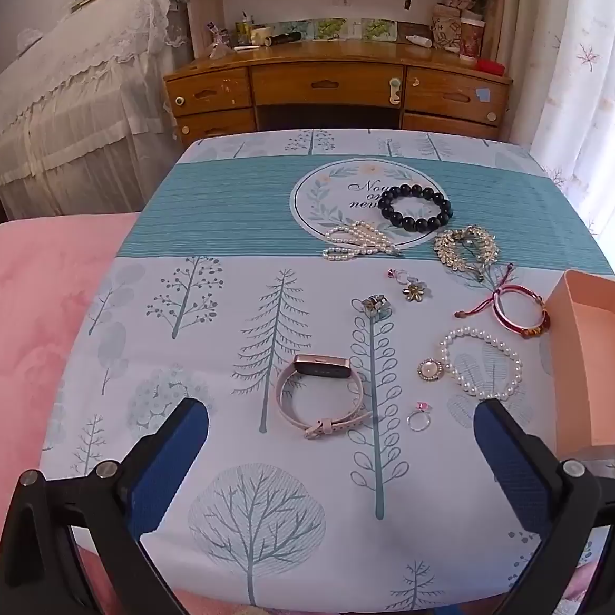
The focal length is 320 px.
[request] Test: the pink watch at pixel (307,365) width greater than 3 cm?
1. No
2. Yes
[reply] 2. Yes
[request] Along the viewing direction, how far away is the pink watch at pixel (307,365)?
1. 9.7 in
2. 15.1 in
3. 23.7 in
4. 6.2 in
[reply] 1. 9.7 in
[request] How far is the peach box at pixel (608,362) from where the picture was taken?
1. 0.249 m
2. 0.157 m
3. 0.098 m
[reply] 1. 0.249 m
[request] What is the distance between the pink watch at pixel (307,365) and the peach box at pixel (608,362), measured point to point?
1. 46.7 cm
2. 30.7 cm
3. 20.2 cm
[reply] 2. 30.7 cm
